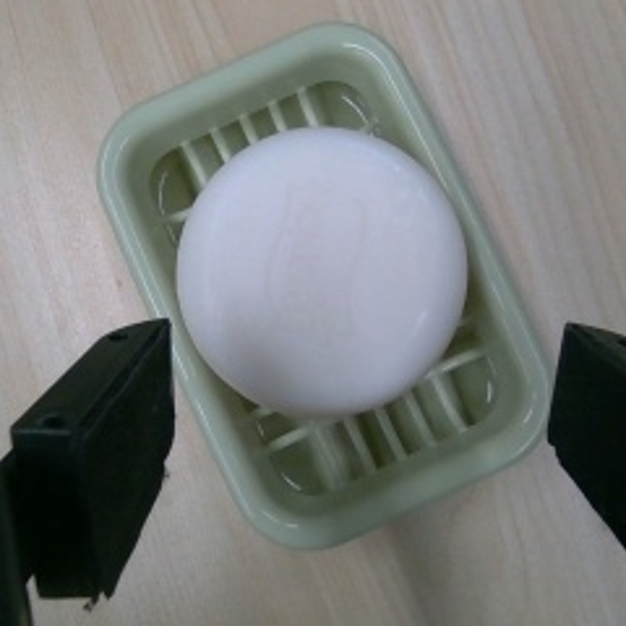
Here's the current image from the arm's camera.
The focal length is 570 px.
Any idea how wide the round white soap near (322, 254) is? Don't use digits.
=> six centimetres
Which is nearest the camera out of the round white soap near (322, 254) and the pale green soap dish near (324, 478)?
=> the round white soap
